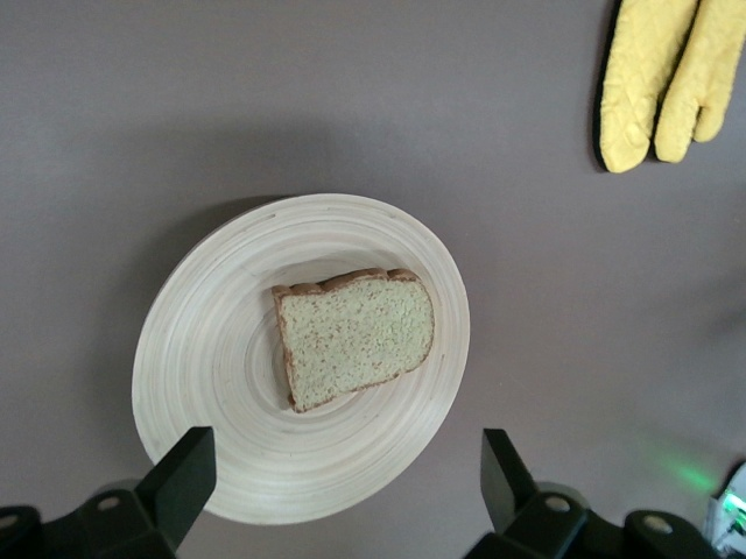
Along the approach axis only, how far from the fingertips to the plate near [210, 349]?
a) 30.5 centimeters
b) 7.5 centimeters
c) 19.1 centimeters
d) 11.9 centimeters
c
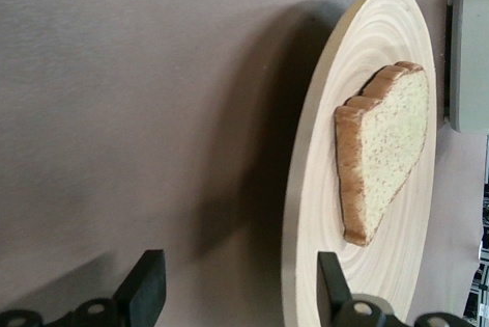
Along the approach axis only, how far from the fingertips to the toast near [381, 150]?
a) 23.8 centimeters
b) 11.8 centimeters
b
